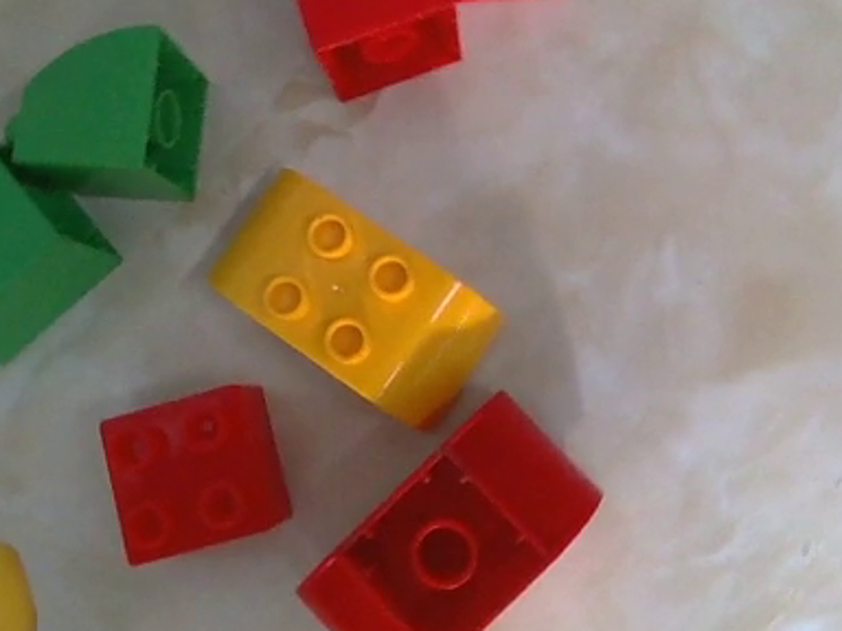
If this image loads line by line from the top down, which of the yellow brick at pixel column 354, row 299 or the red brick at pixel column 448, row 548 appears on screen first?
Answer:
The yellow brick
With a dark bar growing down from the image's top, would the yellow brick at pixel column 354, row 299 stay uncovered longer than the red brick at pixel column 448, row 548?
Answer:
No
